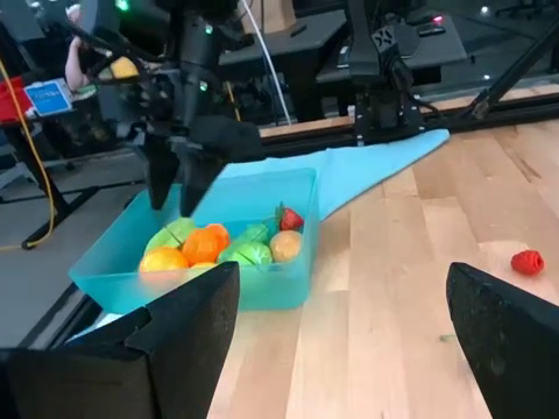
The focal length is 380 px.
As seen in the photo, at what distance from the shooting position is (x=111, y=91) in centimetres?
36.6

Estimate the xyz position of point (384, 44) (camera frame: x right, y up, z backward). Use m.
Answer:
(0.168, 0.262, -0.588)

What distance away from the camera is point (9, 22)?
3456mm

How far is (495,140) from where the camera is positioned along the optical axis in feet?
1.88

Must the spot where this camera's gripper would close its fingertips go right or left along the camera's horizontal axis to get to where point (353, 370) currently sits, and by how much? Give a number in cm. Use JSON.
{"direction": "right", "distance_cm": 4.1}

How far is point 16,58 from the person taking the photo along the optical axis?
3556 millimetres

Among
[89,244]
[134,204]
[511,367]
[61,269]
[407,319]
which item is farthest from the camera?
[89,244]

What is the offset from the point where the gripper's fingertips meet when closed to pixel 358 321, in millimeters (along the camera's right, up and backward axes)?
(54, -84, -235)

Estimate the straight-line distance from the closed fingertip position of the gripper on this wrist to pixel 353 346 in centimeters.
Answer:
24.0

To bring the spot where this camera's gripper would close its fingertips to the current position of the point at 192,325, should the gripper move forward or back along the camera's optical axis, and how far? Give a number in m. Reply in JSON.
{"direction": "back", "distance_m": 0.033}

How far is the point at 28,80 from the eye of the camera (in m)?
2.26

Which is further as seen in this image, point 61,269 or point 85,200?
point 85,200

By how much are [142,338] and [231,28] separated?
1.339 ft

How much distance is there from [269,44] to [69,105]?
4.833 feet

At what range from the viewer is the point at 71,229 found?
2.63 metres

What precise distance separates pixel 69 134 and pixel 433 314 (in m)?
4.11

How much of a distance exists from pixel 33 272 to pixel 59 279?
0.857 feet

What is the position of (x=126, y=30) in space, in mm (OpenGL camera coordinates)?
(-136, 160, -348)

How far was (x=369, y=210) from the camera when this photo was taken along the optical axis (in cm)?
49.3

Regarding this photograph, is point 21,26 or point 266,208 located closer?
point 266,208

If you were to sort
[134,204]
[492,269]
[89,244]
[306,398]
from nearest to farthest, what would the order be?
1. [306,398]
2. [492,269]
3. [134,204]
4. [89,244]

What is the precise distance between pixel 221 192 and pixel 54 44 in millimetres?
3836

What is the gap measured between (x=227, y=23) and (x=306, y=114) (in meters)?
0.62

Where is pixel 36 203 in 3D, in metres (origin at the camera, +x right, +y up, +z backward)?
(-1.967, 0.051, -3.218)

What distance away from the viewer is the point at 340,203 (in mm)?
518

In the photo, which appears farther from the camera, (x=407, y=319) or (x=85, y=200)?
(x=85, y=200)

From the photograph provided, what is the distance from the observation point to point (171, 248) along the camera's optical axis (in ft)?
1.46
